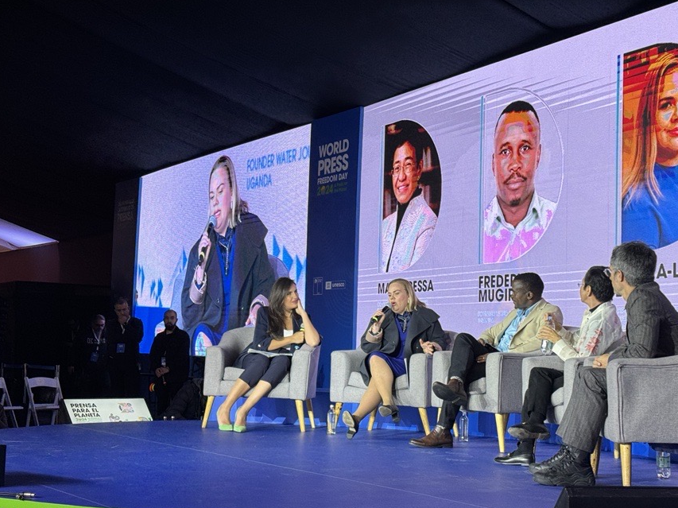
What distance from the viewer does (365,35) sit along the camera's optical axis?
6.73 metres

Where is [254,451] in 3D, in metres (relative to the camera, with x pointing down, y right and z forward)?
(1.12, -0.48, 4.88)

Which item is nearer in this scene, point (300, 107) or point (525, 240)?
point (525, 240)

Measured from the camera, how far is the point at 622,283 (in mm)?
3701

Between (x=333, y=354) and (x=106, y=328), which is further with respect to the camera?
(x=106, y=328)

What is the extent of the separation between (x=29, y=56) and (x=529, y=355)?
5947mm

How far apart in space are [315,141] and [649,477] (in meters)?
5.03

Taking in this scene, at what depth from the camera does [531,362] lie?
15.6ft

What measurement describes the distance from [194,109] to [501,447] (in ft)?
18.0

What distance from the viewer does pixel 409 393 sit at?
5724 mm

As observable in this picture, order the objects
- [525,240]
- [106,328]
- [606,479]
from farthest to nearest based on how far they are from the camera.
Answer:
[106,328] → [525,240] → [606,479]

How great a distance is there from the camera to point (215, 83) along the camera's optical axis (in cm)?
829

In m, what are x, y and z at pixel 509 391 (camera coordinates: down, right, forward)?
(0.78, 0.97, 4.89)

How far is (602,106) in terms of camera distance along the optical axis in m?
5.73

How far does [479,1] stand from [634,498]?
5.04 meters

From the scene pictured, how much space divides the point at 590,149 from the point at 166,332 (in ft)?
16.7

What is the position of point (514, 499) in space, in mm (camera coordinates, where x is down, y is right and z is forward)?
(927, 663, 3257)

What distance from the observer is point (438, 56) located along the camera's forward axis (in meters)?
6.73

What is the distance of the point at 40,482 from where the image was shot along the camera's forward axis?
3.37 meters

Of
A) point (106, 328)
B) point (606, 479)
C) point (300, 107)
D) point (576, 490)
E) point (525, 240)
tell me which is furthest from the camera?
point (106, 328)

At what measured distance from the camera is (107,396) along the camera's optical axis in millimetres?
9848

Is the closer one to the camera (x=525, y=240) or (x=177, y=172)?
(x=525, y=240)

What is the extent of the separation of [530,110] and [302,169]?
2.90 metres
